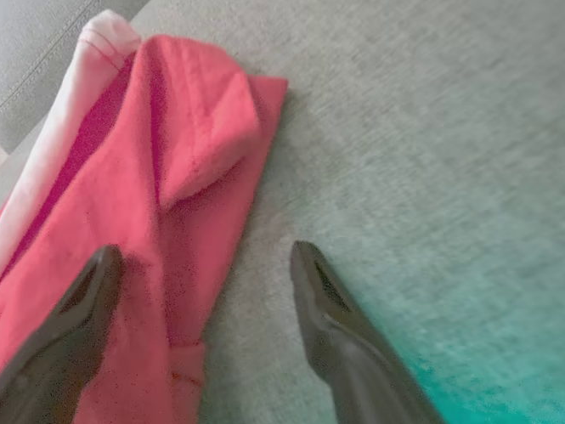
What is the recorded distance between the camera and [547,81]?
9.8 cm

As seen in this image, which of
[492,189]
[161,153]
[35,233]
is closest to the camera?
[492,189]

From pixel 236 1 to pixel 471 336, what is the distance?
0.145 m

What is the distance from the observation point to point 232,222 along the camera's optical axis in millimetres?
117

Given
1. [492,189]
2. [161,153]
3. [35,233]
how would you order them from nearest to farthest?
1. [492,189]
2. [161,153]
3. [35,233]

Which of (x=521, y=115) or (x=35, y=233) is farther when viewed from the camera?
(x=35, y=233)

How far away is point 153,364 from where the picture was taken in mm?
99

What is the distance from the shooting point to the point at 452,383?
84mm

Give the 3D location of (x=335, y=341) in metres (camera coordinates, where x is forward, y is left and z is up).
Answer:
(0.079, -0.009, -0.024)

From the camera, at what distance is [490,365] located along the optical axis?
0.272ft

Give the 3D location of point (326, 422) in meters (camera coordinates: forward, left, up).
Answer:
(0.090, -0.009, -0.044)

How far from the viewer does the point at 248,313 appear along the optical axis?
0.355 feet

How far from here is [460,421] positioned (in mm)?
81

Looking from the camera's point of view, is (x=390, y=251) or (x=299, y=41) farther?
(x=299, y=41)

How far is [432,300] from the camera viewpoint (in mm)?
91

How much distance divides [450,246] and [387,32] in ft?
0.207

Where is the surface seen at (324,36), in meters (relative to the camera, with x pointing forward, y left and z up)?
(0.133, -0.012, 0.053)

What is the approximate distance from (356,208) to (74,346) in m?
0.070

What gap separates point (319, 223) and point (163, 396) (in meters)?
0.057

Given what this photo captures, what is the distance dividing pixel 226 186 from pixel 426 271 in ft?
0.182

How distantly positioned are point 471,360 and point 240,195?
0.216ft

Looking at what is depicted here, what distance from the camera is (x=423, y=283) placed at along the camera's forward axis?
0.093 m
